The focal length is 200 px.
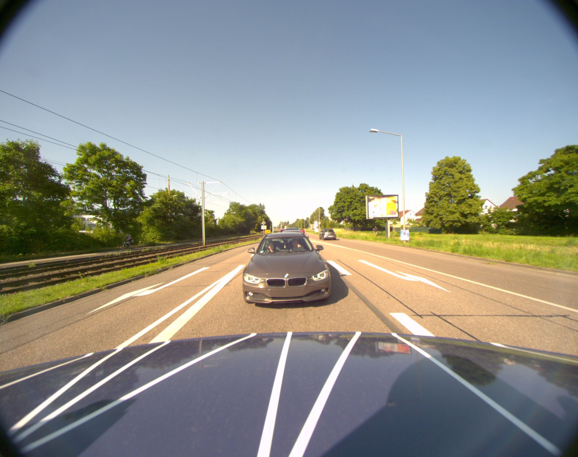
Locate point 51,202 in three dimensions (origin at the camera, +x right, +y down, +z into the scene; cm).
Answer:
(-2053, -241, 1743)

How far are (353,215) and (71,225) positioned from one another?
285 feet

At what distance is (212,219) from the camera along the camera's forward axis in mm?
46473

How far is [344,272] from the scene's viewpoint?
299 inches

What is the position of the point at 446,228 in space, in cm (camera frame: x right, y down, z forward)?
(3021, -40, 3932)

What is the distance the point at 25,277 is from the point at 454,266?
18.8m

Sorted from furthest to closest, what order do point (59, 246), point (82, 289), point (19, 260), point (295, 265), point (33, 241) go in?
point (59, 246)
point (33, 241)
point (19, 260)
point (82, 289)
point (295, 265)

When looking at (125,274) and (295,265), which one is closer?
(295,265)

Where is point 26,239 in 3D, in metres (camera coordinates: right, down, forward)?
(-21.05, 0.68, 16.24)

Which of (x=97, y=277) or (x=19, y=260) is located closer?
(x=97, y=277)

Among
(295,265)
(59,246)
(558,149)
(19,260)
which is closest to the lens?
(295,265)

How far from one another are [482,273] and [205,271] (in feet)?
35.3

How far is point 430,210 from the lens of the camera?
3982 centimetres

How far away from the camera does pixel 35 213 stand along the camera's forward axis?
16.0 metres

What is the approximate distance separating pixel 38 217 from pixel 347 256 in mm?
23881

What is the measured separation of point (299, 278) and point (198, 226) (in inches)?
1644

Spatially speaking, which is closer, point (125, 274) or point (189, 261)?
point (125, 274)

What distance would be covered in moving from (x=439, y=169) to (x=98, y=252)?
53204 mm

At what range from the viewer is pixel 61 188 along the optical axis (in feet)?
55.4

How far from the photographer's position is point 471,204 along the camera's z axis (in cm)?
3593

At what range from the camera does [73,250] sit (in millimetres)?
19378

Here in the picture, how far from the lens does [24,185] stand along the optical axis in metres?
16.0

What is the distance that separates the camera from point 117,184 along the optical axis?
2187cm
